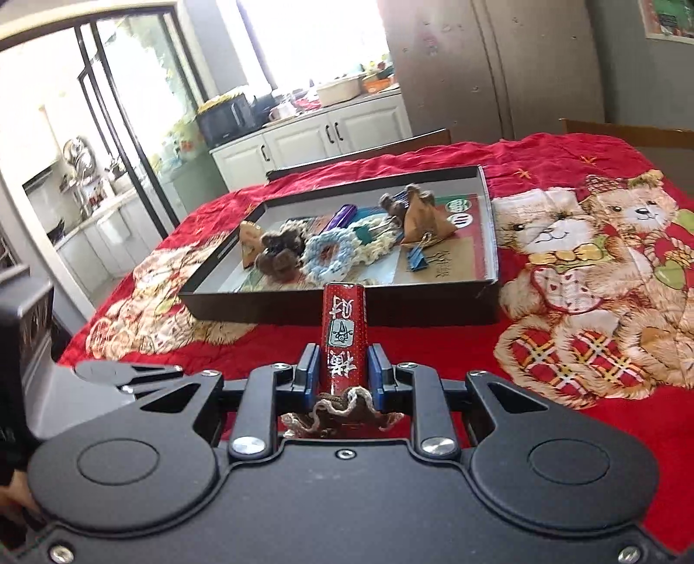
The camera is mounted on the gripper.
The black box at x=419, y=305 stays put; to reach it, must the red cylinder move farther from the camera or closer to it? Answer: farther
Is the red cylinder too broad to fit between fingers with a 2 inches opening? True or false? Answer: false
